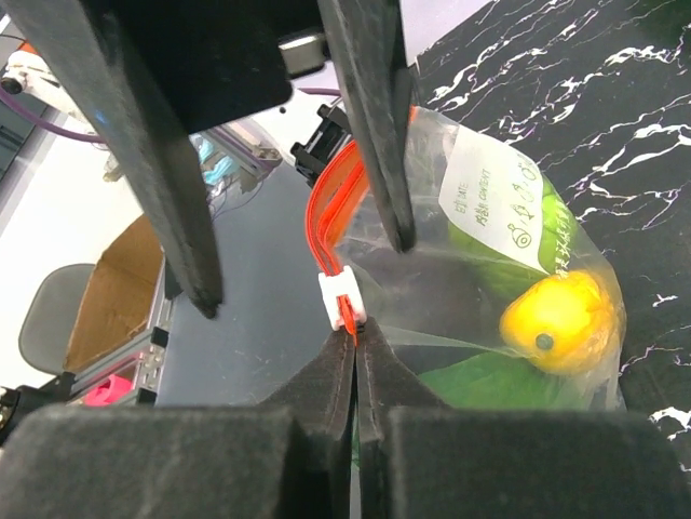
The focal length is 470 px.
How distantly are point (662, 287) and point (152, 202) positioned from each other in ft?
1.159

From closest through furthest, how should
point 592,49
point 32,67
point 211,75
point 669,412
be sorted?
point 211,75 < point 669,412 < point 592,49 < point 32,67

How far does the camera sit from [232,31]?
0.142 m

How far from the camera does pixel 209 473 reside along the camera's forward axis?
0.104 feet

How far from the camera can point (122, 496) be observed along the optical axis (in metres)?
0.031

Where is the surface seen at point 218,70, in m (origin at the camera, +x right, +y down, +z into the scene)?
(-0.040, -0.059, 0.149)

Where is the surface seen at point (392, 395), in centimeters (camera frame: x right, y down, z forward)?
(0.9, 2.5, 8.6)

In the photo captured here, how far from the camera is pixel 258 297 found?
667 mm

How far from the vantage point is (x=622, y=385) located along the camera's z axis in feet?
1.033

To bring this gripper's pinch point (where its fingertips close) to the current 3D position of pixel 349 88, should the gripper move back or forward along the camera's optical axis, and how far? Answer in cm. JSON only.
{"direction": "back", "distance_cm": 4.2}

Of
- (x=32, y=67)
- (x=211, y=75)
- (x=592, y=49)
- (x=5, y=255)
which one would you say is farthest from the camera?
(x=5, y=255)

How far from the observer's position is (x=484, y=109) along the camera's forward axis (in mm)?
546

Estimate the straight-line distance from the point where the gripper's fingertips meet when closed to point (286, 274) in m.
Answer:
0.509

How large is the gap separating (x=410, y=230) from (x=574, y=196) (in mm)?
359

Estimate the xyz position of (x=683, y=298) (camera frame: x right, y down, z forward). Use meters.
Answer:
(0.236, 0.028, 0.315)

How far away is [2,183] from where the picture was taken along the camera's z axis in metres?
2.258

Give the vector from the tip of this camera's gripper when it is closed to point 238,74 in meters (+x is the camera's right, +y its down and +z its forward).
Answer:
(-0.038, -0.080, 0.003)

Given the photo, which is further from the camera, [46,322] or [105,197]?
[105,197]

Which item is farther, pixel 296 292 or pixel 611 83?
pixel 296 292

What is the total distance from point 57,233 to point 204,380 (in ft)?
5.966

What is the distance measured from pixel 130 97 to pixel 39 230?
2.442 metres

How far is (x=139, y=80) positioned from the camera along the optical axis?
0.114 metres

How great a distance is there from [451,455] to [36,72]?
4.764ft

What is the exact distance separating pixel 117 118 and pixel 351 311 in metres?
0.075

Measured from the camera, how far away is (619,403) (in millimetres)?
308

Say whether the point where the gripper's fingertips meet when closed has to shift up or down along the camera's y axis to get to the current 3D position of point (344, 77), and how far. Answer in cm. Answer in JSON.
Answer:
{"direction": "up", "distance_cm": 6.2}

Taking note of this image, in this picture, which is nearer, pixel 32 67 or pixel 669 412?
pixel 669 412
